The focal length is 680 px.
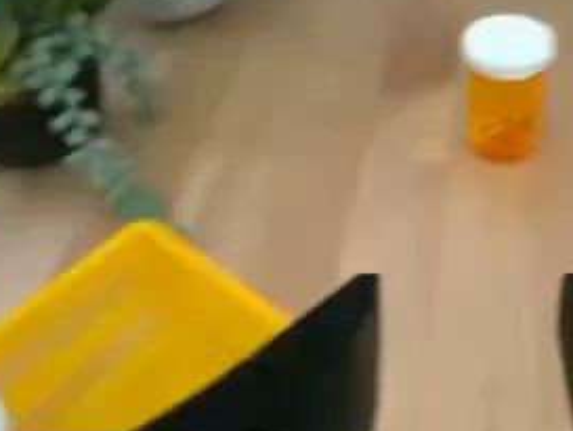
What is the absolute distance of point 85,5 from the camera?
0.39 m

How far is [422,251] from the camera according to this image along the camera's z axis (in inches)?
12.66

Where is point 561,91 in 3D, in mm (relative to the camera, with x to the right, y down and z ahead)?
(162, -73, 380)

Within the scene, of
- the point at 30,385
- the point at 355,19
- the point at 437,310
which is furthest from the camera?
the point at 355,19

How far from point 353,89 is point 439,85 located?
0.05 meters

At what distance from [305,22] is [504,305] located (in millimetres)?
264

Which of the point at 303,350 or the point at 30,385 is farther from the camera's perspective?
the point at 30,385

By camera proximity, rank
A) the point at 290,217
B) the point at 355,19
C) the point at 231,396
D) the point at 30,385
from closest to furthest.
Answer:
the point at 231,396
the point at 30,385
the point at 290,217
the point at 355,19

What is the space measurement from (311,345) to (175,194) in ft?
1.00

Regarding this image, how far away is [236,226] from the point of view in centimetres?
35.5

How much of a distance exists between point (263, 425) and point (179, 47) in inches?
17.22

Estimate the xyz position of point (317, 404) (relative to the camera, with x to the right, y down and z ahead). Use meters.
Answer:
(0.003, 0.019, 0.071)

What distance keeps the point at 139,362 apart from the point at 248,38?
24.8 centimetres

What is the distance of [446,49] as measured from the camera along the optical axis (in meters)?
0.42

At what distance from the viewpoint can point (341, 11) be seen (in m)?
0.48

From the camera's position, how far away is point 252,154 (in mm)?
389

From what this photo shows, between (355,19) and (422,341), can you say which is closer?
(422,341)

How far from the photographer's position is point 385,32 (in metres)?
0.45

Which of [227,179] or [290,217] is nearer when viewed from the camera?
[290,217]

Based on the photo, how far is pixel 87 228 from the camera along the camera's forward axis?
373mm

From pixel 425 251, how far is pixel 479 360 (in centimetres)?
6.3

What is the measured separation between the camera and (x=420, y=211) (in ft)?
1.11

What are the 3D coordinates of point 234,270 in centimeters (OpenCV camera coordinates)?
(-2.3, 2.6, 33.6)
